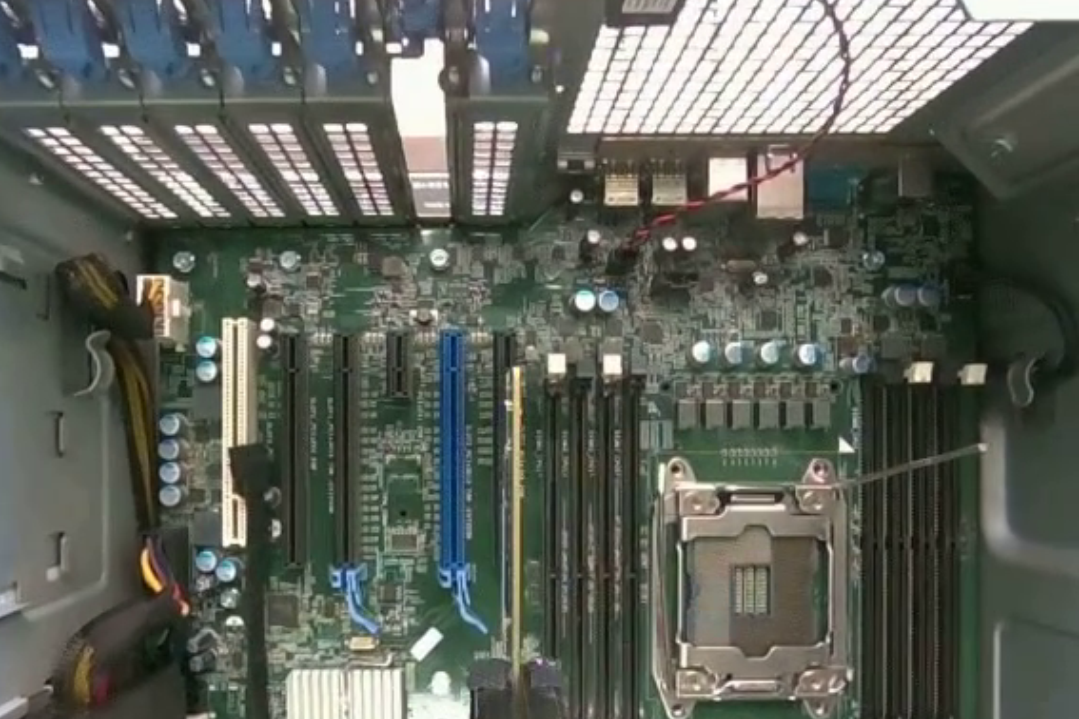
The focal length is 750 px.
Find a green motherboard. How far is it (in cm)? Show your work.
Location: (472, 404)
Opposite edges: (169, 500), (974, 488)
Size in the image = √((974 − 169)² + (500 − 488)²) = 805 px
Actual size ≈ 31.5 cm
Depth = focal length × actual size / size in the image = 750 × 31.5 / 805 = 29.3 cm
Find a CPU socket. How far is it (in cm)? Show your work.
Location: (746, 562)
Opposite edges: (748, 483), (750, 701)
Size in the image = √((750 − 748)² + (701 − 483)²) = 218 px
Actual size ≈ 8.4 cm
Depth = focal length × actual size / size in the image = 750 × 8.4 / 218 = 28.9 cm
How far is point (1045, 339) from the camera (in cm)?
26.3
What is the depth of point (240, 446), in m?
0.271
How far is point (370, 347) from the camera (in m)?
0.294
